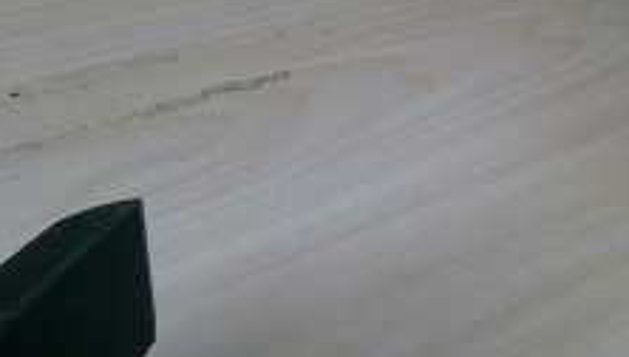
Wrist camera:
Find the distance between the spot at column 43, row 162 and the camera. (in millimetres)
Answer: 217 mm.
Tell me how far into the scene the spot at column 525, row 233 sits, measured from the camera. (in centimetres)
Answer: 21.5 cm.
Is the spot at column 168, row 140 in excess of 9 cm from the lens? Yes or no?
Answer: Yes.
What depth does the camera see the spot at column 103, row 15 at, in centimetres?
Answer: 25.8 cm.
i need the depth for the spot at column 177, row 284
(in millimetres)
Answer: 195 mm.
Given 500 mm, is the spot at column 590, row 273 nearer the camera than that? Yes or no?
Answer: Yes.
